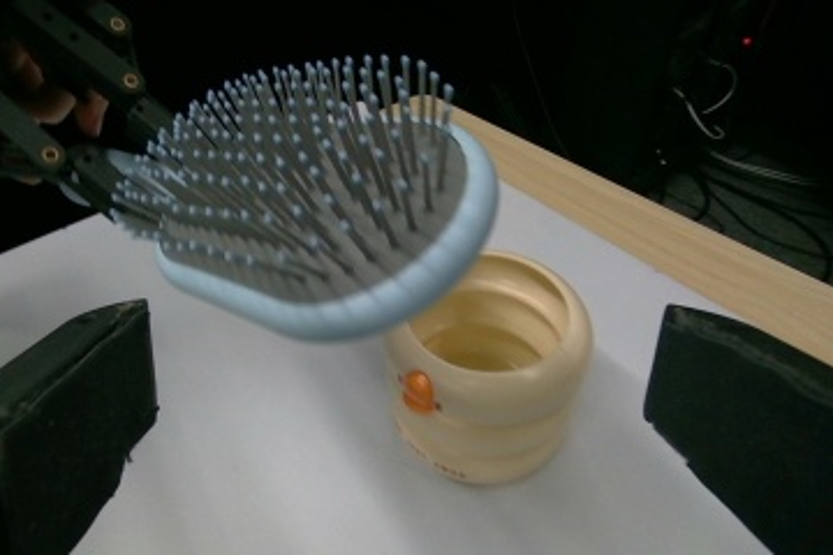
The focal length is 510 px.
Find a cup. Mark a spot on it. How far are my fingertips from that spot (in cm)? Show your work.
Where the fingertips would meet: at (388, 306), depth ~ 11.2 cm
Cup: at (491, 352), depth ~ 30.0 cm
Ahead = object depth - fingertip depth = 30.0 - 11.2 = 18.8 cm
Right of the fingertips ~ 7.6 cm
Down from the fingertips ~ 3.8 cm
Distance = sqrt(ahead**2 + right**2 + down**2) = sqrt(18.8**2 + 7.6**2 + 3.8**2) = 20.6 cm
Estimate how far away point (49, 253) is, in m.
0.485
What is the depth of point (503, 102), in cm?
142.1
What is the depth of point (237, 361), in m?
0.367
